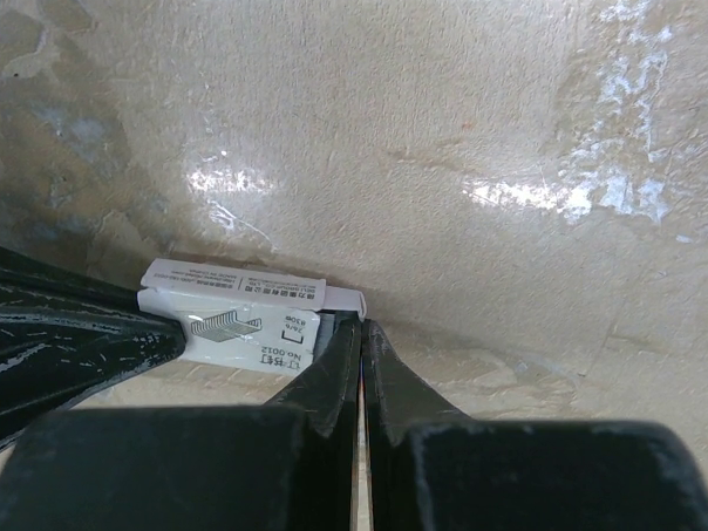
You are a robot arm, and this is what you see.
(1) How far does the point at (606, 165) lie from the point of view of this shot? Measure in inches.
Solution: Around 5.1 inches.
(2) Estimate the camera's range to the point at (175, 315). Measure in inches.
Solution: I'd estimate 5.6 inches.
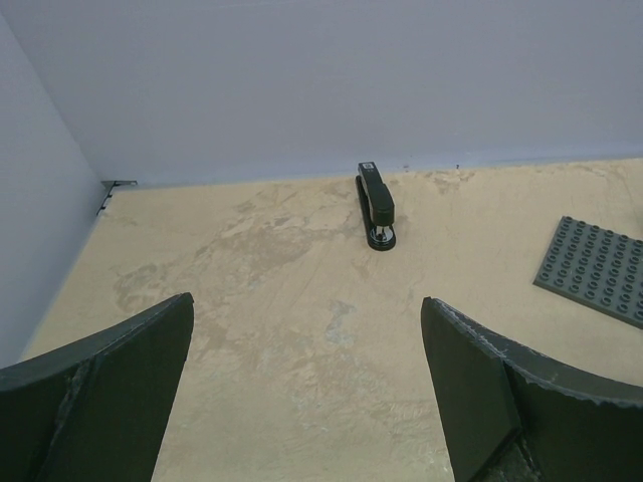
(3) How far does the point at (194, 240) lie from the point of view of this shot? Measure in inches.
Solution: Around 21.1 inches.
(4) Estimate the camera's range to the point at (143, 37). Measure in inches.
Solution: I'd estimate 19.9 inches.
